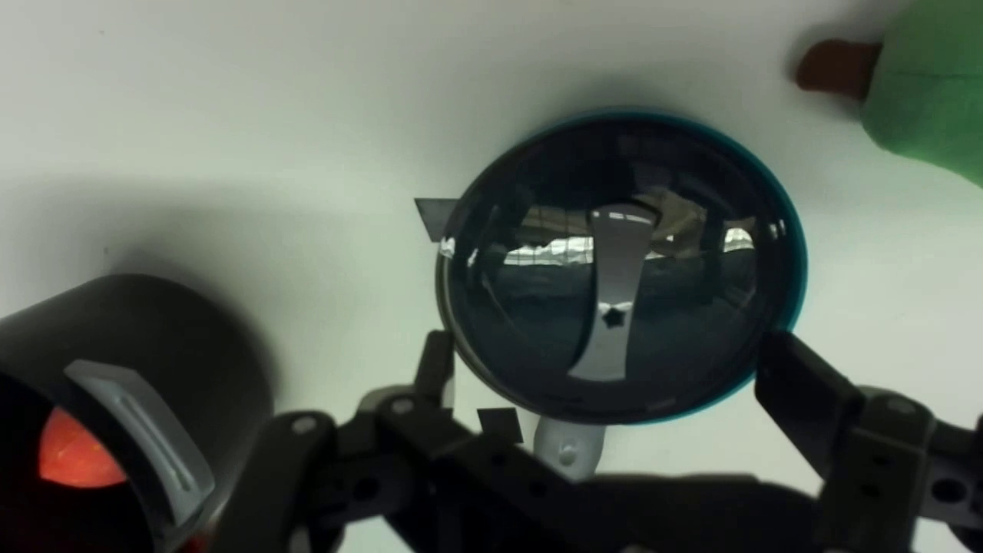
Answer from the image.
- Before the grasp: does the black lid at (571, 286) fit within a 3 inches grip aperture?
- no
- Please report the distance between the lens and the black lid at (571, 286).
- 17.9 centimeters
